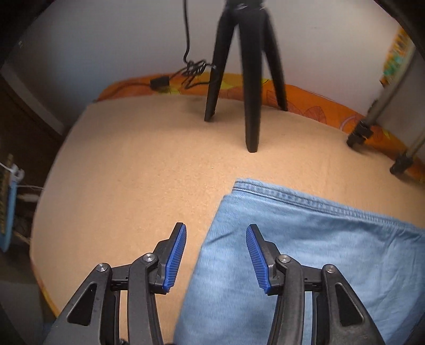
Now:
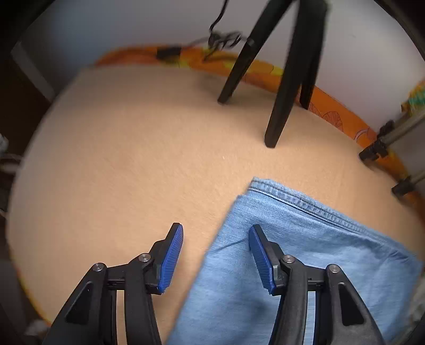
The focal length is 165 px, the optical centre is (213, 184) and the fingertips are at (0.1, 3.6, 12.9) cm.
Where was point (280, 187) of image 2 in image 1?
[258, 183]
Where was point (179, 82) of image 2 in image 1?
[171, 108]
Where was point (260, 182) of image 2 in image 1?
[240, 181]
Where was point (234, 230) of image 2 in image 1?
[221, 224]
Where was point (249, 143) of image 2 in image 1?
[233, 151]
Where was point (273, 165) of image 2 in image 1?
[255, 167]
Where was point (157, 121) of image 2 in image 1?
[157, 144]
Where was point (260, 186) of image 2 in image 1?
[241, 185]
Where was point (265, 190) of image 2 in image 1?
[245, 188]
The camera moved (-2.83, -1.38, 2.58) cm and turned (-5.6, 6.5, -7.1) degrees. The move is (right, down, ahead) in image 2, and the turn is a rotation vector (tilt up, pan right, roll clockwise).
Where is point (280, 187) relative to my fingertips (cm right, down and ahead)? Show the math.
Match in image 1: (258, 183)
Lens distortion: small
Without the rotation = (258, 183) rotated by (5.6, -6.5, 7.1) degrees = (239, 171)
Parallax in x = 239 - 280 = -41 px
Pixels from centre = 239 - 213 = 26 px
Depth = (focal length * move right - pixels from centre * move ahead) / parallax = (165 * (-2.83) - 26 * 2.58) / (-41) = (-466.95 - 67.08) / (-41) = -534.03 / (-41) = 13.0 cm
Right of the camera ~ 5.5 cm
Down from the camera ~ 0.2 cm
From the fingertips = (right, down, depth) - fingertips = (5.5, 0.2, 13.0) - (0.1, 3.6, 12.9) = (5.4, -3.4, 0.1) cm
Would closing now pinch that exact spot? no
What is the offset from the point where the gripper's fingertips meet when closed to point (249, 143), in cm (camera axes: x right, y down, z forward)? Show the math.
Match in image 1: (233, 151)
Lens distortion: small
Without the rotation = (233, 151) rotated by (5.6, -6.5, 7.1) degrees = (219, 136)
Parallax in x = 219 - 249 = -30 px
Pixels from centre = 219 - 213 = 6 px
Depth = (focal length * move right - pixels from centre * move ahead) / parallax = (165 * (-2.83) - 6 * 2.58) / (-30) = (-466.95 - 15.48) / (-30) = -482.43 / (-30) = 16.1 cm
Right of the camera ~ 3.6 cm
Down from the camera ~ -4.2 cm
From the fingertips = (right, down, depth) - fingertips = (3.6, -4.2, 16.1) - (0.1, 3.6, 12.9) = (3.5, -7.8, 3.2) cm
Would closing now pinch that exact spot? no
